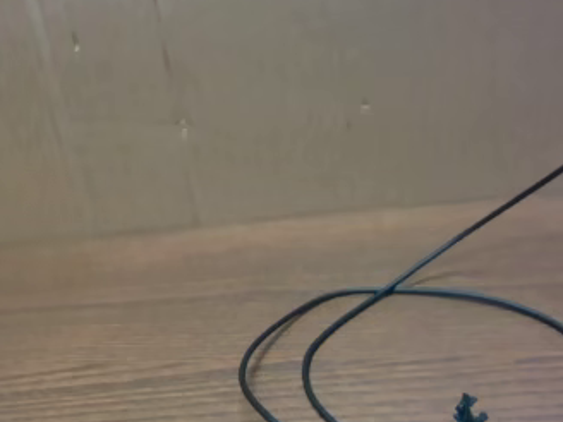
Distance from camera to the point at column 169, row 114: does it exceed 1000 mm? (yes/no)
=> no
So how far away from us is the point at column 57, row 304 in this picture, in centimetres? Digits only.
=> 51.9
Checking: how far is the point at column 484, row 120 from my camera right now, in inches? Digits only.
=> 23.4
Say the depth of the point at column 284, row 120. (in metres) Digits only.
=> 0.606
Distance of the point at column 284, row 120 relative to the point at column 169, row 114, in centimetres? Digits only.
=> 12.5
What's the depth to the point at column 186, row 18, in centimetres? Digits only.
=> 57.3
